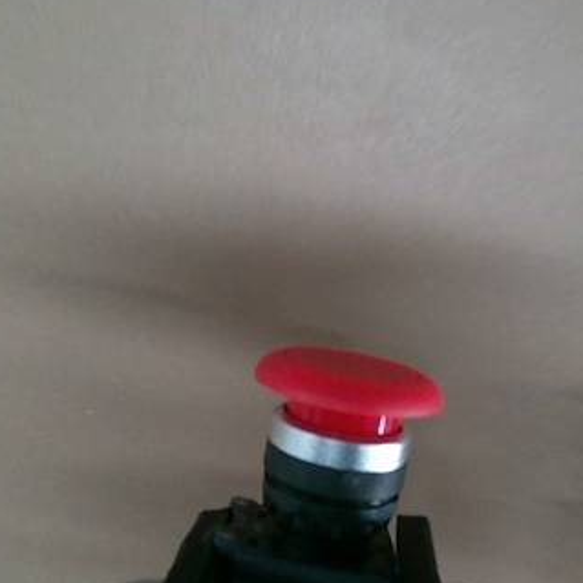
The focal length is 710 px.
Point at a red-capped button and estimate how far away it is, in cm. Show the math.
Position in the image: (349, 397)
Edges: (256, 377), (436, 413)
Apparent size = sqrt((436 - 256)^2 + (413 - 377)^2) = 184 px
Actual size: about 3.8 cm
Depth = focal length * actual size / apparent size = 710 * 3.8 / 184 = 14.7 cm
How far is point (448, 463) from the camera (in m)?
0.22
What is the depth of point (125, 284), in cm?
20.8
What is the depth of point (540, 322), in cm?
21.3
